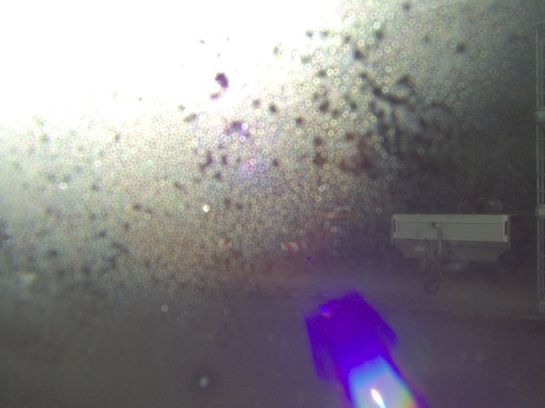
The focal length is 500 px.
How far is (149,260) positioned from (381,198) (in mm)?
5941

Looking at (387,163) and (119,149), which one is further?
(119,149)

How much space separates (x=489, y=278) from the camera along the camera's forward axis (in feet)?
29.7

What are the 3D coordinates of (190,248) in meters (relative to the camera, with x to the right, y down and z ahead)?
(-1.75, 0.91, 10.60)

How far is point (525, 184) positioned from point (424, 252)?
42.2ft

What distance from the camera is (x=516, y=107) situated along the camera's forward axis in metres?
16.4

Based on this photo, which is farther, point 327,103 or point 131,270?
point 327,103

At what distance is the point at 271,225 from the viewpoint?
10.0 meters

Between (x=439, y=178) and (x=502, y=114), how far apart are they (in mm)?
3717

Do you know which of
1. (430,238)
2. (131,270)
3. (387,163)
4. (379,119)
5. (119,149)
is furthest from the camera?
(119,149)

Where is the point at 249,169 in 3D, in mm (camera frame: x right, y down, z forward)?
(-522, -745, 11276)

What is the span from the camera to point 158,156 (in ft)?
96.6

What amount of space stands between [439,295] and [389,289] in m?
0.80

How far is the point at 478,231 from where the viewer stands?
781cm

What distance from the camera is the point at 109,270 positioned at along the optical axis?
33.8 feet

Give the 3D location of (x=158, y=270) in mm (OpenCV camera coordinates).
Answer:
(-2390, 1334, 10485)

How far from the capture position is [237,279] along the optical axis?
9.04 metres

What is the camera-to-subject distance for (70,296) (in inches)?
311

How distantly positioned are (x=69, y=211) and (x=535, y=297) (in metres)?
17.1

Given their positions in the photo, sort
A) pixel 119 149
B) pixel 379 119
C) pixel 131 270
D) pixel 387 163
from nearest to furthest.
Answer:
1. pixel 131 270
2. pixel 379 119
3. pixel 387 163
4. pixel 119 149

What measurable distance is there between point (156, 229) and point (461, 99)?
10.7 m

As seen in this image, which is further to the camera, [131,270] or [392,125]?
[392,125]

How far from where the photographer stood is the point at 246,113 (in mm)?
19018
